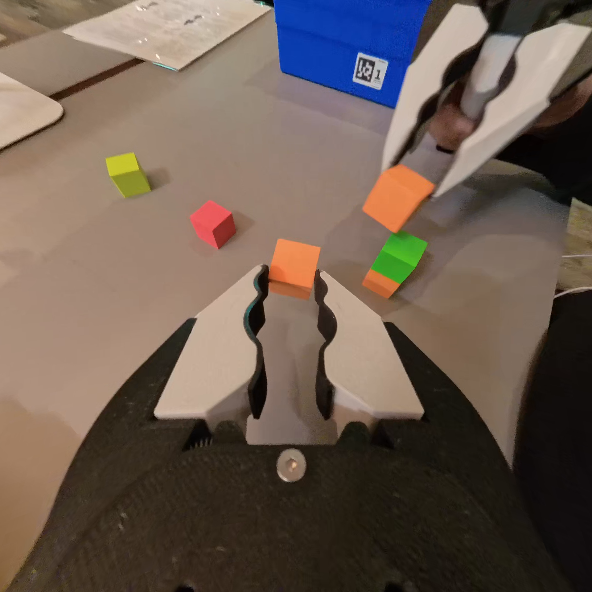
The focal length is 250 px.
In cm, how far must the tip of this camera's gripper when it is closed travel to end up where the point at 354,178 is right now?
18.2

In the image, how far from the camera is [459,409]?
0.212ft

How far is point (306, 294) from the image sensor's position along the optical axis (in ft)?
0.484

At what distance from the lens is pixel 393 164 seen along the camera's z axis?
145mm

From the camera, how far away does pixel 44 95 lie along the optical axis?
1.005ft

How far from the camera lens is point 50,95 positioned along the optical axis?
0.315m

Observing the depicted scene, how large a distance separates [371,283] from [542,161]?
21.1 cm

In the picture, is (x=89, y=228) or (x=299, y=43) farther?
(x=299, y=43)

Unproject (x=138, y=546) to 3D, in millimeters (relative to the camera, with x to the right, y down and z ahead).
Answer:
(-26, 41, 40)

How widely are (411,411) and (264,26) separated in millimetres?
638

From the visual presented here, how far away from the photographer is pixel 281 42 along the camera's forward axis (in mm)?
338

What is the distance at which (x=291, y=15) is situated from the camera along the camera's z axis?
12.09 inches

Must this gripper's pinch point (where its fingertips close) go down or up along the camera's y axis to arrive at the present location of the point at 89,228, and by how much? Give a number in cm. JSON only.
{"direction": "up", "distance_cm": 4.7}

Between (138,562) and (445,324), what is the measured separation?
0.729 ft

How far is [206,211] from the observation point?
0.694 feet

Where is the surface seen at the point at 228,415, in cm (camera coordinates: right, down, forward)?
(-1.8, 3.1, 6.5)

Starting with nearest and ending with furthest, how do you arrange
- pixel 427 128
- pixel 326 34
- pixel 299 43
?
pixel 427 128, pixel 326 34, pixel 299 43

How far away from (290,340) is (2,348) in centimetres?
20.5

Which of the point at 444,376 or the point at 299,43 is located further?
the point at 299,43

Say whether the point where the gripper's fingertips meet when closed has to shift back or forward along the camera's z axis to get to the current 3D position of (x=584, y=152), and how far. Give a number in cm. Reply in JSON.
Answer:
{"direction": "forward", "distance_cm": 5.9}

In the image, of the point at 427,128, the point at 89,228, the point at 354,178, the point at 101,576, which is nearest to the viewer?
the point at 101,576

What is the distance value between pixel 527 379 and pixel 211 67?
1.740 feet

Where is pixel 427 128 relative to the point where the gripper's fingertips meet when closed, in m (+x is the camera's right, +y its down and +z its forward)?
(0.106, -0.120, 0.047)

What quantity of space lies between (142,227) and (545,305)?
0.367m

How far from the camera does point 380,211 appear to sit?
0.492 ft

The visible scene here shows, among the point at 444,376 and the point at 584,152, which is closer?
the point at 444,376

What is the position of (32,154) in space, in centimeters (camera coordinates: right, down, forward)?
(-28.1, -15.1, 26.5)
